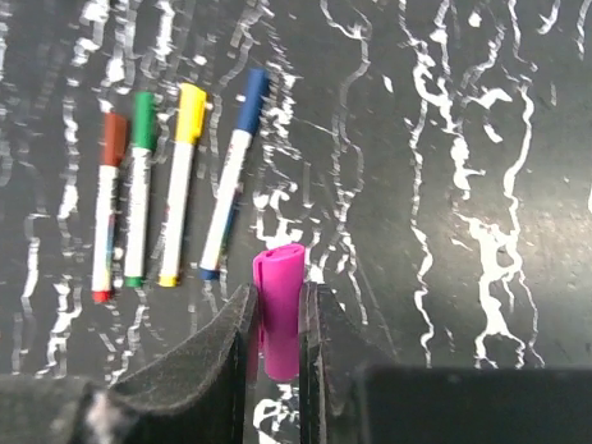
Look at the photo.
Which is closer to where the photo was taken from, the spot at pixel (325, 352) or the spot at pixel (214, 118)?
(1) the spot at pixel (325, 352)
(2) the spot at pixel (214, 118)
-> 1
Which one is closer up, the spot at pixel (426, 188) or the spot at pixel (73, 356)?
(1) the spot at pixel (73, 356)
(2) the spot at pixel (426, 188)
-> 2
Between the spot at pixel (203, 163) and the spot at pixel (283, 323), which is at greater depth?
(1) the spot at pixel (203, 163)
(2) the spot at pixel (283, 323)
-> 1
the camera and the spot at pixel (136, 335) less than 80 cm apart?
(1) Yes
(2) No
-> 1
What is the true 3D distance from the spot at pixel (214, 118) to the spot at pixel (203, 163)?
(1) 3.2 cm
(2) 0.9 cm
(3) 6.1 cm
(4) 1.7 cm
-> 1
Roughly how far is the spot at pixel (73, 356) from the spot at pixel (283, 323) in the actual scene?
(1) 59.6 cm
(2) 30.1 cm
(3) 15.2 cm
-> 2
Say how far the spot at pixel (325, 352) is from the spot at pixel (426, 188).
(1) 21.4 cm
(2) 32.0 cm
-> 1
